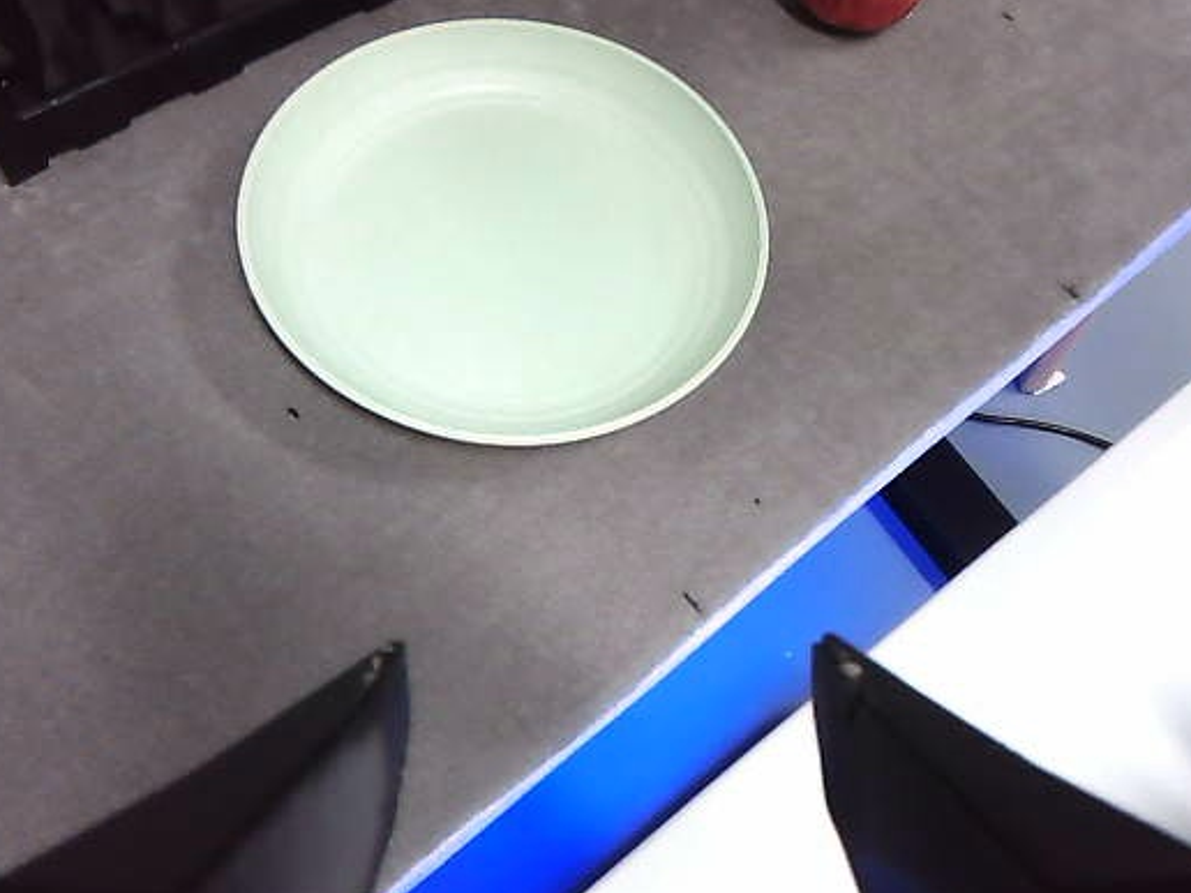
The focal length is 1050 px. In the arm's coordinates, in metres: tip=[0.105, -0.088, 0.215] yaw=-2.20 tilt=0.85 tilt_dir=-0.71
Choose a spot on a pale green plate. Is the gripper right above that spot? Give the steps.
Pale green plate: pixel (499, 224)
Where the gripper would land: (548, 877)
Offset right in the image ≈ -0.026 m
Offset up in the image ≈ 0.242 m
Image right, in the arm's axes = (cos(yaw), sin(yaw)) = (cos(-2.20), sin(-2.20)) = (-0.589, -0.808)
Image up, in the arm's axes = (-sin(yaw), cos(yaw)) = (0.808, -0.589)
Move = offset right · image right + offset up · image up = -0.026 · (-0.589, -0.808) + 0.242 · (0.808, -0.589) = (0.211, -0.122) m
Target = tip + move = (0.105, -0.088) + (0.211, -0.122) = (0.316, -0.210) m
Length of the move = √(0.211² + (-0.122)²) = 0.244 m
Lined up (within 0.02 m)? 0.244 ≥ 0.02, so no
